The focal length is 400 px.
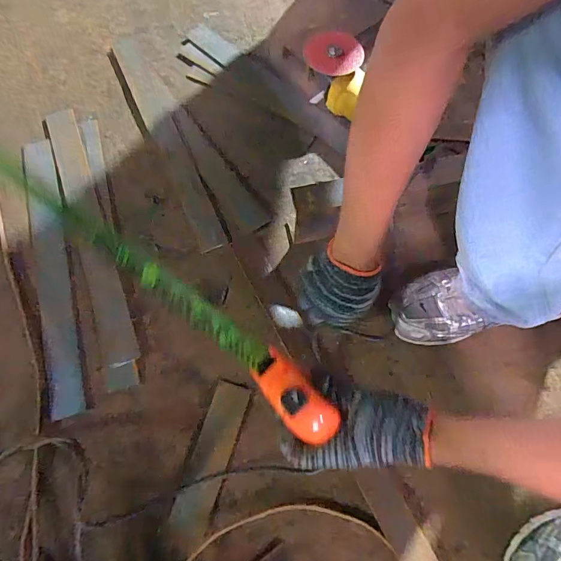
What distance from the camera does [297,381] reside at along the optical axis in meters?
0.370

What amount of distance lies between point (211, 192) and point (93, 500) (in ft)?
1.539

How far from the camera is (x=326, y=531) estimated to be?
51.2 centimetres

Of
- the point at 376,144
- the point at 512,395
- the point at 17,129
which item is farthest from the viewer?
the point at 17,129

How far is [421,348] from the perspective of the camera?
0.592 meters

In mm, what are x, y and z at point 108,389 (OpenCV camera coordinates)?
(-240, 152, 565)

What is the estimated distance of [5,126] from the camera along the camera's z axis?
73.1cm

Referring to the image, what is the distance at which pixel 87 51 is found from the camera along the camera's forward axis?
2.567 ft

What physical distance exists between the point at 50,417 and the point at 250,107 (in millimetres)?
589

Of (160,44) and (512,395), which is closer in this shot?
(512,395)

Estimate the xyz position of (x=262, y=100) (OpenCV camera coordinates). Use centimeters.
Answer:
(-3.3, -32.5, 73.4)

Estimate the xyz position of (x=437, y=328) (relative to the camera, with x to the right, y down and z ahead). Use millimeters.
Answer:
(214, 65, 553)

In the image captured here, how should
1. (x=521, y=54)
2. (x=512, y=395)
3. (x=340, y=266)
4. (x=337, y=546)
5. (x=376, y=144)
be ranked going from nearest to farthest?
(x=521, y=54)
(x=376, y=144)
(x=340, y=266)
(x=337, y=546)
(x=512, y=395)

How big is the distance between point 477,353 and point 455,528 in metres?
0.232

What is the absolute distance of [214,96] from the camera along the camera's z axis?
0.729 m

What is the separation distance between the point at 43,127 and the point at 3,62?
0.200 meters

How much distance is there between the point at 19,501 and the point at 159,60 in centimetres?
76.3

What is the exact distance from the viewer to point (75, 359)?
0.567 metres

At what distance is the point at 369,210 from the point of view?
0.388 m

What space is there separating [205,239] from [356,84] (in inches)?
14.62

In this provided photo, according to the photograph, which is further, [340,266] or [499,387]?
[499,387]

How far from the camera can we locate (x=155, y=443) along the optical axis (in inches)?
21.52

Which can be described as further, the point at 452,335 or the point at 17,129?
the point at 17,129
